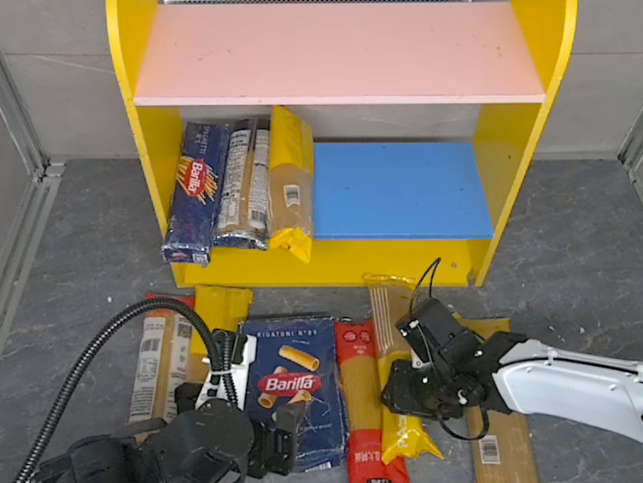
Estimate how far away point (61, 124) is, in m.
1.202
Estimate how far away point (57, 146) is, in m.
1.233
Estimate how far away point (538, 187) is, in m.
1.189
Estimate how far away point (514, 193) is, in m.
0.863
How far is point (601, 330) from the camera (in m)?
0.993
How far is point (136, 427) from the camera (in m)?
0.551
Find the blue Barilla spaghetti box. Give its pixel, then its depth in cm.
(193, 212), 91.4 cm
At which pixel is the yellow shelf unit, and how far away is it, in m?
(451, 100), 0.738 m
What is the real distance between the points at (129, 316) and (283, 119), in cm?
58.4
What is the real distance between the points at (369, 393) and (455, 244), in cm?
32.9
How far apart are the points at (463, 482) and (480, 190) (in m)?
0.435
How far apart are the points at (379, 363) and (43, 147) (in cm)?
79.8
